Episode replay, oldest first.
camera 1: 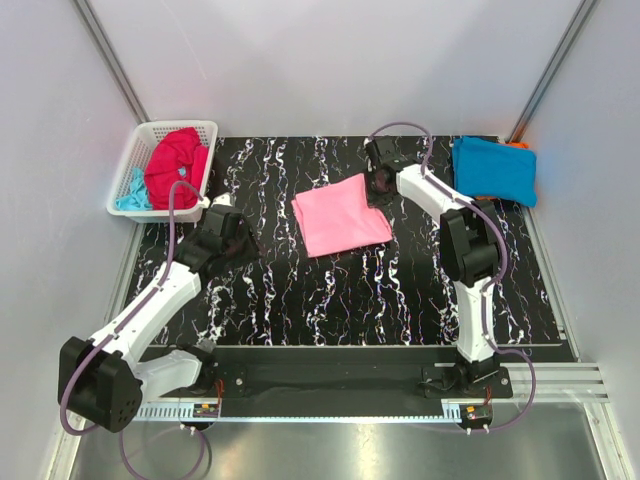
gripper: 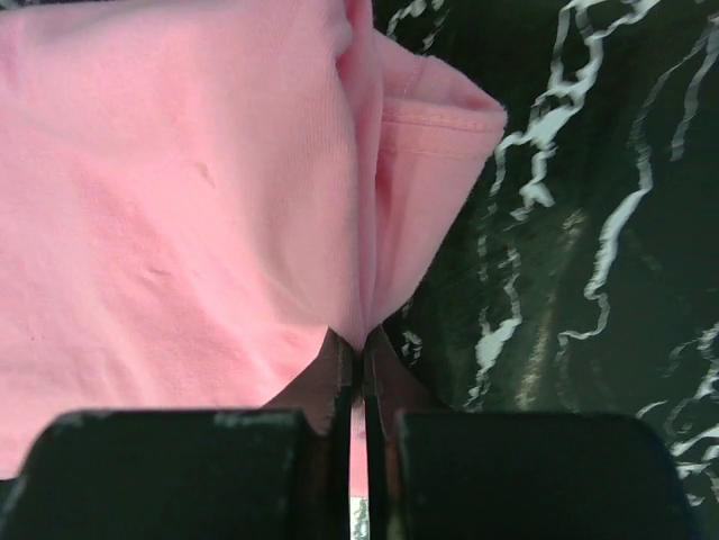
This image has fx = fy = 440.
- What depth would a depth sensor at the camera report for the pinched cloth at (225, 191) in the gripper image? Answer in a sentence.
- From where the picture was taken, the pinched cloth at (225, 191) in the gripper image is about 14.1 centimeters away.
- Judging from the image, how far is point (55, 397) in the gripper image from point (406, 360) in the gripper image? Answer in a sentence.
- The distance of point (55, 397) in the gripper image from point (406, 360) in the gripper image is about 16.7 centimeters.
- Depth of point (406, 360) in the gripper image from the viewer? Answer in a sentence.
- Point (406, 360) in the gripper image is at a depth of 20.9 centimeters.
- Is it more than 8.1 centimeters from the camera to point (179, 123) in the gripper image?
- yes
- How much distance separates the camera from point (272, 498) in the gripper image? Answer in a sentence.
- The distance from the camera to point (272, 498) in the gripper image is 3.1 centimeters.
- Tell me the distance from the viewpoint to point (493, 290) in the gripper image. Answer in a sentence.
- The distance from the camera to point (493, 290) in the gripper image is 19.4 centimeters.
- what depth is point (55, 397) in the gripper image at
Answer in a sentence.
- The z-distance from the camera to point (55, 397) in the gripper image is 20.6 centimeters.
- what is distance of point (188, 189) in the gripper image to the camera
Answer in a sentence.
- Along the camera's viewing axis, point (188, 189) in the gripper image is 15.2 centimeters out.
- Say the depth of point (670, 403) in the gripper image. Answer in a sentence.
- The camera is separated from point (670, 403) in the gripper image by 20.6 centimeters.
